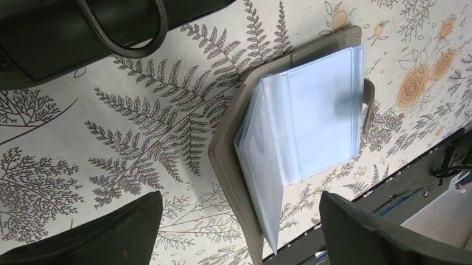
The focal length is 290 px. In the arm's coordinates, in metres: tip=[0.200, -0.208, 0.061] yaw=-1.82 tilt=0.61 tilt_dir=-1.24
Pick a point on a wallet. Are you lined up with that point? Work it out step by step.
Wallet: at (222, 153)
Where the gripper would land, going straight down: (240, 197)
Gap right in the image: about -0.008 m
Gap up in the image: about 0.028 m
Image right, in the arm's axes = (cos(yaw), sin(yaw)) = (cos(-1.82), sin(-1.82)) = (-0.247, -0.969)
Image up, in the arm's axes = (-sin(yaw), cos(yaw)) = (0.969, -0.247)
Move = gap right * image right + gap up * image up = -0.008 * (-0.247, -0.969) + 0.028 * (0.969, -0.247) = (0.029, 0.001) m
New position = tip + move = (0.200, -0.208) + (0.029, 0.001) = (0.229, -0.207) m
Length of the move = sqrt(0.029^2 + 0.001^2) = 0.029 m
Lined up (within 0.02 m)? 0.029 >= 0.02, so no
